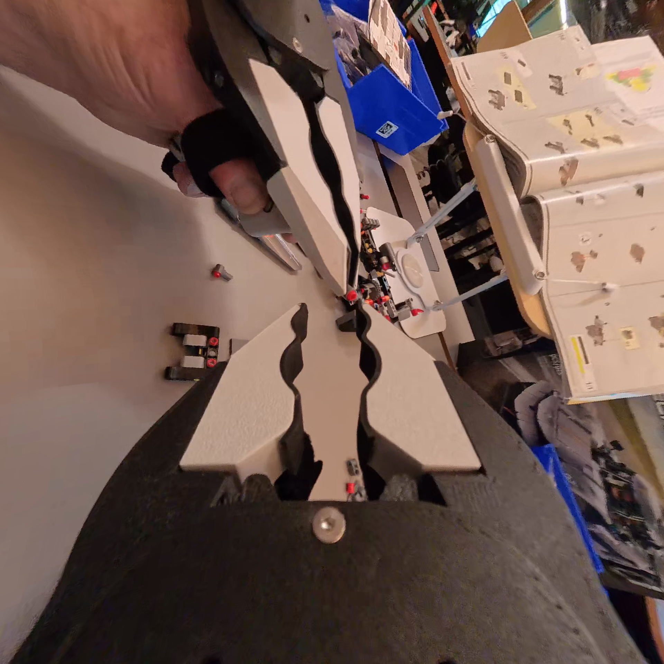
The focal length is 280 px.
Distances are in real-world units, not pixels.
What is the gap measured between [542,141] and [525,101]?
9.1 centimetres

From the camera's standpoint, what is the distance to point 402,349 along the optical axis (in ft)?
0.326

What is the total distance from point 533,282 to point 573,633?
1.153 feet

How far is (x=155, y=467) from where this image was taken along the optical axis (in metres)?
0.062

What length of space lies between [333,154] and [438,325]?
415 mm

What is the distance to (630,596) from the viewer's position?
1.258m

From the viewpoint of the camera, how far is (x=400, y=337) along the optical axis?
4.17 inches

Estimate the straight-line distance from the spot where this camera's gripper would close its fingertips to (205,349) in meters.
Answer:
0.109

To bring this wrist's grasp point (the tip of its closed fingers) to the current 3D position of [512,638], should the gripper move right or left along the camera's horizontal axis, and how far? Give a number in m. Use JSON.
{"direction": "right", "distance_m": 0.024}

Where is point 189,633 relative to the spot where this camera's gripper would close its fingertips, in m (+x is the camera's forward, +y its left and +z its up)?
(-0.114, 0.020, -0.056)

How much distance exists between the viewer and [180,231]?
22.5 cm

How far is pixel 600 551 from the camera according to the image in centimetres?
42.6

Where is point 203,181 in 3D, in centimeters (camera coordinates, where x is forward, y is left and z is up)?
(13.8, 6.4, 7.5)

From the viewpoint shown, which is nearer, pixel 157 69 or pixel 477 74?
pixel 157 69

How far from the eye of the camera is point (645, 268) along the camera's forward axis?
0.324m

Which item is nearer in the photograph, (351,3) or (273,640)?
(273,640)

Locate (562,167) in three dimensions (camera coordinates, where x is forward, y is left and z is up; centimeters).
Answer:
(32.4, -26.9, 19.2)

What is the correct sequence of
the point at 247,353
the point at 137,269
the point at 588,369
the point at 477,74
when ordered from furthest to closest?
the point at 477,74
the point at 588,369
the point at 137,269
the point at 247,353

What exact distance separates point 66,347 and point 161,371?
0.050 metres

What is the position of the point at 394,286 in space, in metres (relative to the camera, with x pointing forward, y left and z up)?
(0.435, -0.098, 0.071)

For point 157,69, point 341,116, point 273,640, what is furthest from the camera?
point 341,116

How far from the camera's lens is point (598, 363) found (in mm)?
307

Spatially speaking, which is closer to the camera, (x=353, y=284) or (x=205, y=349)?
(x=353, y=284)

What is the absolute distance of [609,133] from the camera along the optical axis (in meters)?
0.343

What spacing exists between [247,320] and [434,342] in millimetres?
350

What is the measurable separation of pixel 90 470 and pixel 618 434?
22.75 inches

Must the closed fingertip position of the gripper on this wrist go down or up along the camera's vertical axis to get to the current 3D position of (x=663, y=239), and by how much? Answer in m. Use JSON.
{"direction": "up", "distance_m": 0.092}
